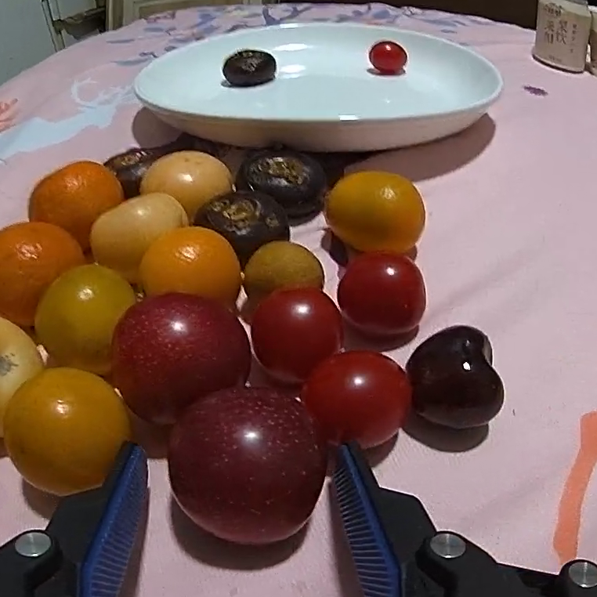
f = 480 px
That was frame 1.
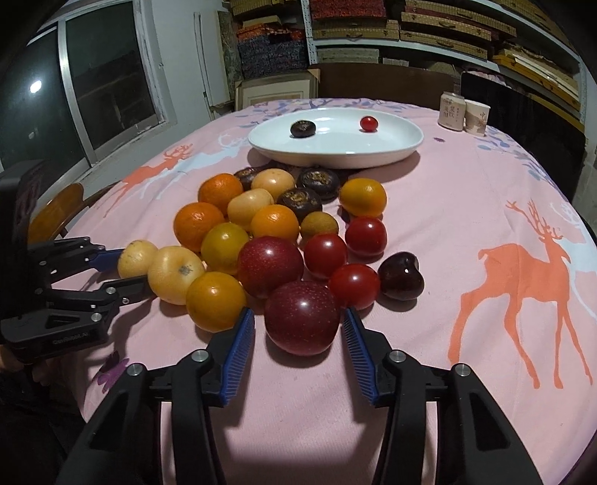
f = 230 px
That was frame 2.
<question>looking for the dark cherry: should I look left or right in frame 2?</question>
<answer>Right</answer>
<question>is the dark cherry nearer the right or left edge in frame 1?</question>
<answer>Right</answer>
